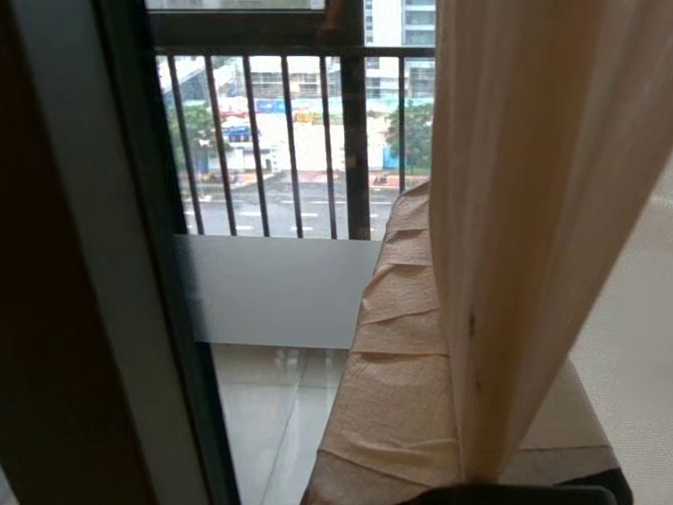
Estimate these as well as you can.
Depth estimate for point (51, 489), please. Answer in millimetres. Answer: ~359 millimetres
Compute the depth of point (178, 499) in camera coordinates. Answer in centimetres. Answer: ~38.9 centimetres
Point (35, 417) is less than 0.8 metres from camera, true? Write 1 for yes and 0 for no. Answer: 1
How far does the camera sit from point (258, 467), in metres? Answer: ~1.533 metres
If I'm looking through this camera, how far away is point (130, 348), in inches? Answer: ~12.7 inches
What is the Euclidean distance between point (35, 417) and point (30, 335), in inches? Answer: ~2.2 inches
